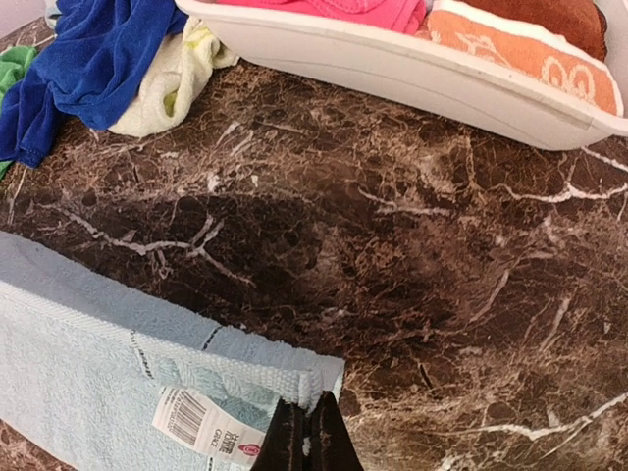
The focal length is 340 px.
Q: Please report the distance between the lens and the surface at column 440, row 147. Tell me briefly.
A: The surface at column 440, row 147 has a depth from the camera of 21.3 cm.
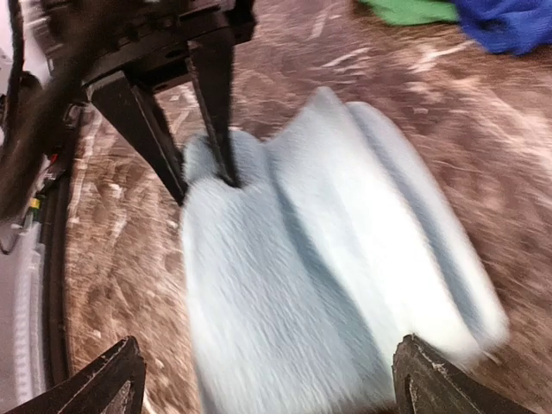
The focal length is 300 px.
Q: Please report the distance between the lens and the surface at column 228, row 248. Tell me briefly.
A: The surface at column 228, row 248 has a depth from the camera of 10.9 cm.
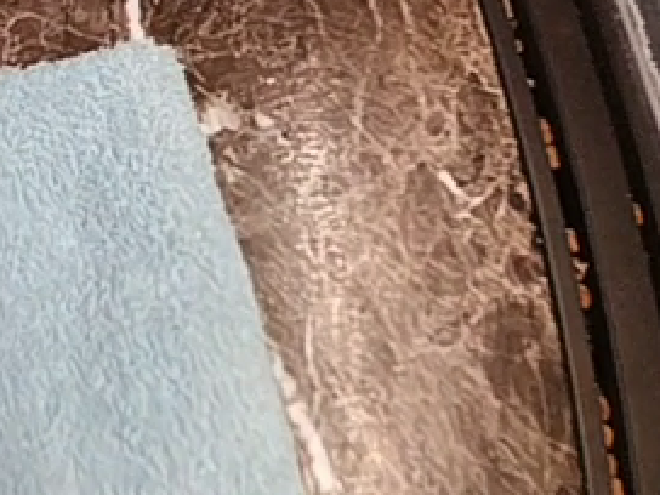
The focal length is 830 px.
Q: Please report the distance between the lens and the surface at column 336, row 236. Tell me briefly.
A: The surface at column 336, row 236 has a depth from the camera of 22.5 cm.
